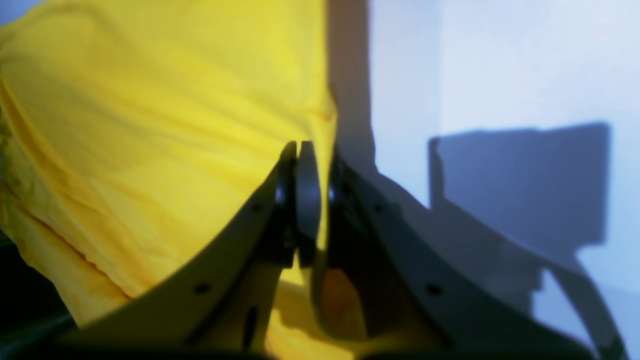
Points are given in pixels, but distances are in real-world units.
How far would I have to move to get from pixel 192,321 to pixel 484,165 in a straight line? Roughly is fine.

8 cm

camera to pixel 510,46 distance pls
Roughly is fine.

8 cm

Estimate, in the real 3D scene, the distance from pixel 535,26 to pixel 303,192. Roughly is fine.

7 cm

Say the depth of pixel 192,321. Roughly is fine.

5 cm

